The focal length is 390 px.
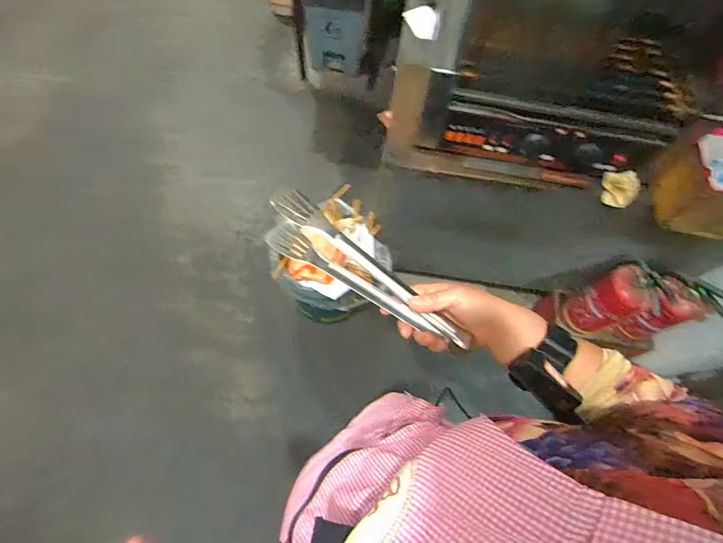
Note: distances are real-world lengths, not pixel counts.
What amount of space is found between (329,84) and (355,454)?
205.2cm

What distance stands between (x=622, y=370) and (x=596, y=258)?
877mm

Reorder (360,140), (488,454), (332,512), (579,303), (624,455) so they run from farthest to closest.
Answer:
(360,140)
(579,303)
(332,512)
(488,454)
(624,455)

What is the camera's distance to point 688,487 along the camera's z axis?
21.2 centimetres

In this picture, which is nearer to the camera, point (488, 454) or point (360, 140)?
point (488, 454)

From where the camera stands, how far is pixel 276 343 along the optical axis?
1396mm

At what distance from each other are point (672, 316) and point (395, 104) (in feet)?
3.378

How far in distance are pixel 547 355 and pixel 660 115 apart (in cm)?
78.1

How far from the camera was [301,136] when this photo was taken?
7.725 ft

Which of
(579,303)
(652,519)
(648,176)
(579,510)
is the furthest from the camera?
(579,303)

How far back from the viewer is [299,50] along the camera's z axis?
1972mm

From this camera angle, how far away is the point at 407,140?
1055 millimetres

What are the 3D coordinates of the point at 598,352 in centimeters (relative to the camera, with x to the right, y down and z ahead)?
(25.3, 8.7, 41.3)

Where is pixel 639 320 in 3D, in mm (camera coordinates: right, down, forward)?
(882, 155, 1229)

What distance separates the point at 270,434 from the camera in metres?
1.359

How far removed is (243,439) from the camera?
1.377m

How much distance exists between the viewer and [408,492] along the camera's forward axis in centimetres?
29.4

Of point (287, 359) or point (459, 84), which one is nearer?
point (459, 84)

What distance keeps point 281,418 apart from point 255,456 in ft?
0.526

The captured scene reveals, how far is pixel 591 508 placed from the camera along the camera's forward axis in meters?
0.215

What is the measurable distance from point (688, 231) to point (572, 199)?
0.293m

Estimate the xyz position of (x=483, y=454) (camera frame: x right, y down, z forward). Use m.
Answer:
(0.090, 0.134, 0.285)

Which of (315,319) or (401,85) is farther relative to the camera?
(315,319)
